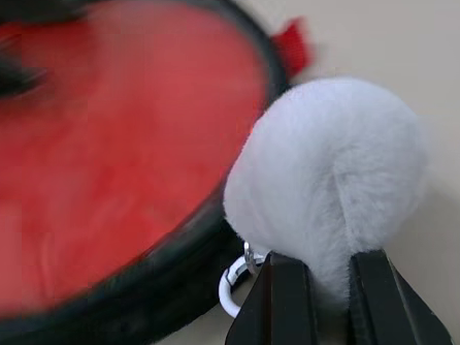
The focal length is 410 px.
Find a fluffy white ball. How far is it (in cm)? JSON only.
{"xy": [326, 184], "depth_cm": 7.8}
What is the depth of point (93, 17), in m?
0.192
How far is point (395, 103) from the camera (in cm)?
8.3
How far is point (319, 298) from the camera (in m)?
0.078
